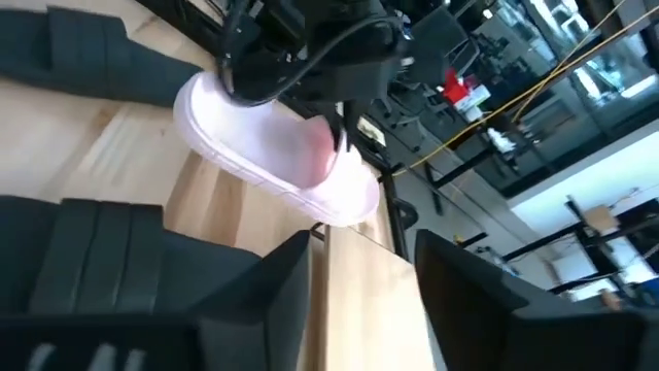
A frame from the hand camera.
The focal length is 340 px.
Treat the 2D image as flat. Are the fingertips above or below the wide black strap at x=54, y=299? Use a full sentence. The fingertips appear above the wide black strap at x=54, y=299 in the 2D image.
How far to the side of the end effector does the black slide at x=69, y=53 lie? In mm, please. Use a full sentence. The side offset from the fingertips to the black slide at x=69, y=53 works out to 281 mm to the left.
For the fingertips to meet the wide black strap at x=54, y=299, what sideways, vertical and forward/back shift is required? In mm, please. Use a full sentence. The gripper-frame move from the fingertips to the wide black strap at x=54, y=299 is 200 mm to the left, 93 mm down and 85 mm forward.
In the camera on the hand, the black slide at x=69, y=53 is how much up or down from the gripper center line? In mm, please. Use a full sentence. In the tool frame, the up-or-down offset from the tool line to the black slide at x=69, y=53 is 64 mm up.
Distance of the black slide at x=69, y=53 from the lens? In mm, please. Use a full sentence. The distance between the lens and the black slide at x=69, y=53 is 334 mm.
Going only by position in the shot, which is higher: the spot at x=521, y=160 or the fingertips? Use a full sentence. The spot at x=521, y=160 is higher in the shot.
